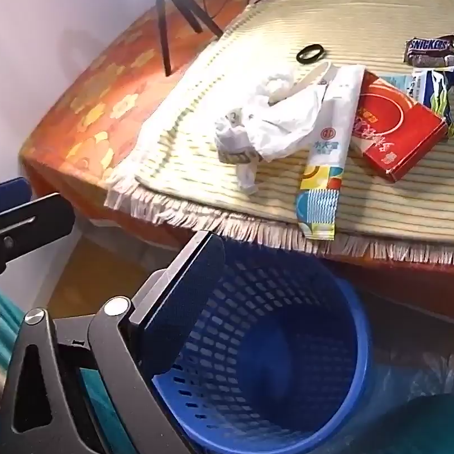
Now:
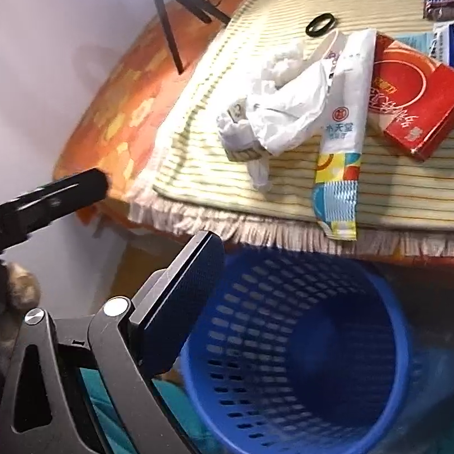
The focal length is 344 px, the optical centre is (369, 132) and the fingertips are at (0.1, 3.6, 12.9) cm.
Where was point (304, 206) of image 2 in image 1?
[285, 209]
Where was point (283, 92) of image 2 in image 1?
[277, 108]
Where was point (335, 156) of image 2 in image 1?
[320, 168]
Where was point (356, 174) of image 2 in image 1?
[338, 186]
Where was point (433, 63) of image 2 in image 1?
[411, 101]
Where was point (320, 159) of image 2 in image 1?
[306, 170]
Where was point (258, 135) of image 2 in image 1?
[253, 142]
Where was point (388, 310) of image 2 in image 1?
[352, 312]
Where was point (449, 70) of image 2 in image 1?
[424, 108]
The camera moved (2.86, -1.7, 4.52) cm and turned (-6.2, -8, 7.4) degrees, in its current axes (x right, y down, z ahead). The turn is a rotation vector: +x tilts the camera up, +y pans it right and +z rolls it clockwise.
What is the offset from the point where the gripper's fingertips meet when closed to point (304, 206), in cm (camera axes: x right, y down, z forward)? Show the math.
Match in image 1: (285, 209)
Lens distortion: small
Without the rotation = (285, 209) rotated by (6.2, 8, -7.4) degrees = (343, 176)
Shift in x = 343 − 304 = 39 px
Pixels from centre = 343 − 369 = -26 px
Depth = (focal length × move right − pixels from centre × move ahead) / shift = (344 × 2.86 − (-26) × 4.52) / 39 = (983.84 − (-117.52)) / 39 = 1101.36 / 39 = 28.2 cm
Right of the camera ≈ -5.6 cm
Down from the camera ≈ 6.2 cm
Offset = (right, down, depth) − fingertips = (-5.6, 6.2, 28.2) − (0.1, 3.6, 12.9) = (-5.7, 2.6, 15.3) cm
Between the fingers? no
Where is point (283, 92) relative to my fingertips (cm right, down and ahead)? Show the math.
Match in image 1: (277, 108)
Lens distortion: small
Without the rotation = (277, 108) rotated by (6.2, 8, -7.4) degrees = (321, 80)
Shift in x = 321 − 283 = 38 px
Pixels from centre = 321 − 369 = -48 px
Depth = (focal length × move right − pixels from centre × move ahead) / shift = (344 × 2.86 − (-48) × 4.52) / 38 = (983.84 − (-216.96)) / 38 = 1200.8 / 38 = 31.6 cm
Right of the camera ≈ -8.1 cm
Down from the camera ≈ -3.8 cm
Offset = (right, down, depth) − fingertips = (-8.1, -3.8, 31.6) − (0.1, 3.6, 12.9) = (-8.2, -7.4, 18.7) cm
Between the fingers? no
